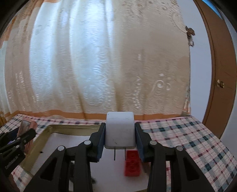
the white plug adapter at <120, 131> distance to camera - 0.106 m.
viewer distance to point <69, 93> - 0.324 m.
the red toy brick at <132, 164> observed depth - 0.155 m.
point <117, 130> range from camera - 0.106 m.
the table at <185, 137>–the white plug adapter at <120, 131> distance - 0.285 m.
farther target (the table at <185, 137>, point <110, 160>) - The table at <185, 137>.
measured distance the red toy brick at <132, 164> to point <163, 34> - 0.407 m.
